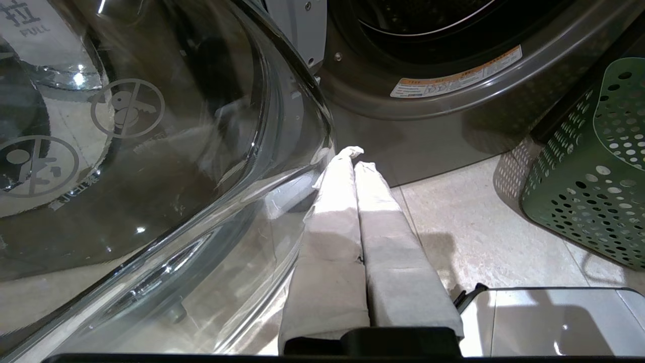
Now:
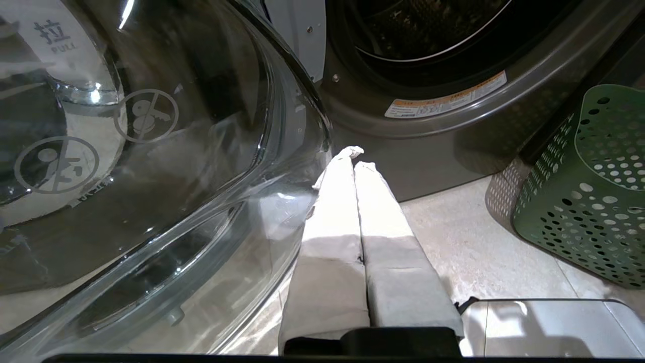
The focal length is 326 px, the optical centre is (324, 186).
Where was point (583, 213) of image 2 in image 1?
[597, 196]
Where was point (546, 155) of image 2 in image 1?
[560, 134]
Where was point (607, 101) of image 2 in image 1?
[629, 76]
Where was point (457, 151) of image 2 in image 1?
[465, 131]
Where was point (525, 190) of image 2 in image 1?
[536, 171]
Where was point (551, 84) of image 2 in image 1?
[570, 59]
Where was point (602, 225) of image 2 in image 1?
[616, 209]
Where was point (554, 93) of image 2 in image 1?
[572, 68]
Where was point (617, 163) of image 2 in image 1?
[634, 142]
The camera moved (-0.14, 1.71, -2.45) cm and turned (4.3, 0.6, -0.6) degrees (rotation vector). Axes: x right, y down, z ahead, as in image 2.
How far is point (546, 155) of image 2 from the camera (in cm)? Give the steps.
In image 1: (560, 134)
Lens distortion: small
Without the rotation = (560, 134) rotated by (-4.3, -0.6, 0.6) degrees = (553, 162)
Disparity in x = 553 − 546 = 7 px, too small to triangulate
Depth by eye ≈ 73.8 cm
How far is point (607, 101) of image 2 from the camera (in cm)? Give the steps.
In image 1: (629, 76)
Lens distortion: small
Without the rotation = (629, 76) rotated by (-4.3, -0.6, 0.6) degrees = (617, 107)
Disparity in x = 617 − 607 = 10 px
Pixels from centre = 617 − 324 = 293 px
Depth = (focal length × move right − pixels from centre × move ahead) / disparity = (326 × (-0.14) − 293 × (-2.45)) / 10 = (-45.64 − (-717.85)) / 10 = 672.21 / 10 = 67.2 cm
